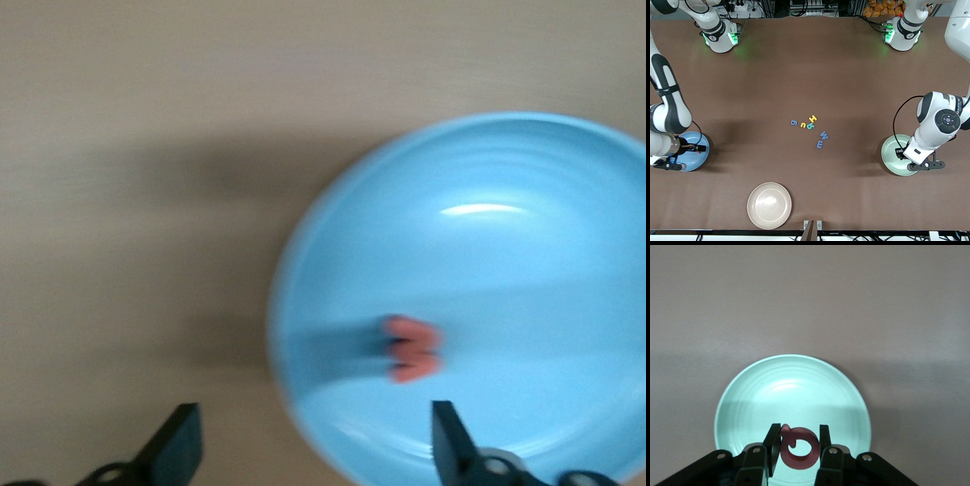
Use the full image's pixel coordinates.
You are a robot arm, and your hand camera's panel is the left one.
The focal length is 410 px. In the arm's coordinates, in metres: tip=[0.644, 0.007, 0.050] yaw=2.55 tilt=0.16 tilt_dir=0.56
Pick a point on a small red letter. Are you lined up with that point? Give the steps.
Small red letter: pixel (412, 348)
Spot straight below the gripper: (326, 360)
Offset right in the picture ~ 0.043 m
Offset up in the picture ~ 0.005 m
Picture right, in the arm's axes = (cos(yaw), sin(yaw)) = (cos(2.55), sin(2.55)) = (-0.830, 0.558)
Picture up, in the arm's axes = (-sin(yaw), cos(yaw)) = (-0.558, -0.830)
Move = offset right * picture right + offset up * picture up = 0.043 * (-0.830, 0.558) + 0.005 * (-0.558, -0.830) = (-0.038, 0.020) m
Goal = tip + move = (0.644, 0.007) + (-0.038, 0.020) = (0.606, 0.027) m
Distance to move = sqrt((-0.038)**2 + 0.020**2) = 0.043 m
Lined up (within 0.02 m)? 0.043 >= 0.02, so no
